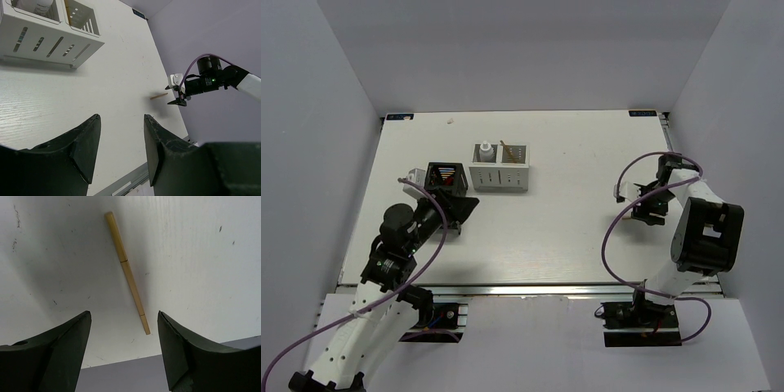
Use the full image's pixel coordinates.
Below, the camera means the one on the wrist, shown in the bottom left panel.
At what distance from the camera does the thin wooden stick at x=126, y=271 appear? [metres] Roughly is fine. 0.15 metres
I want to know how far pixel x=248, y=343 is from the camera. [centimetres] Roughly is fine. 28 centimetres
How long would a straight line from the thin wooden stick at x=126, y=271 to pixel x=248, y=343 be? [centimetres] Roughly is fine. 27 centimetres
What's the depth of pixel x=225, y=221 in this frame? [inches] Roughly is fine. 5 inches
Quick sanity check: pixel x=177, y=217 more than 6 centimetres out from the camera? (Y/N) Y
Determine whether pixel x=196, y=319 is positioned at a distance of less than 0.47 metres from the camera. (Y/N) Y
